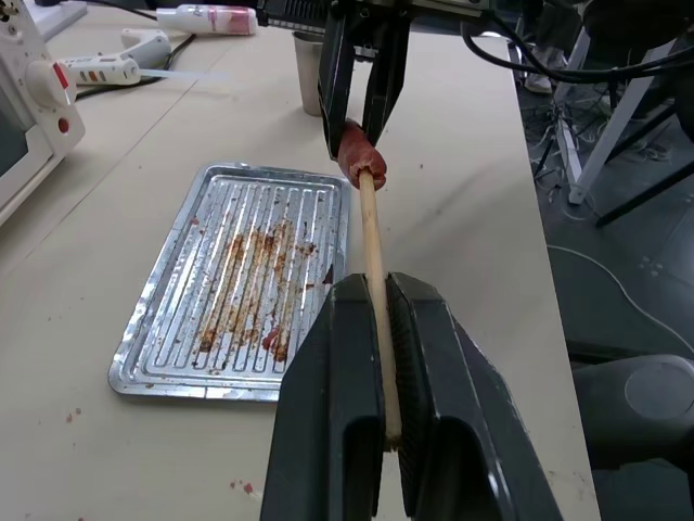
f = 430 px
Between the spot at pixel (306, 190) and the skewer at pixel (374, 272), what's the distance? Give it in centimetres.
Straight line: 28.6 cm.
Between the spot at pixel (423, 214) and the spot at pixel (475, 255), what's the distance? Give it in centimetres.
Straight line: 6.2 cm.
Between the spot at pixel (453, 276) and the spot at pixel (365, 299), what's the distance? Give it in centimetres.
Straight line: 26.1 cm.
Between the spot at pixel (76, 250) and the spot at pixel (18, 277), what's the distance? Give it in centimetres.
Straight line: 4.2 cm.
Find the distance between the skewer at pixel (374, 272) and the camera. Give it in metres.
It's about 0.098 m away.
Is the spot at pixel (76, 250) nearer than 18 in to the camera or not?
Yes.
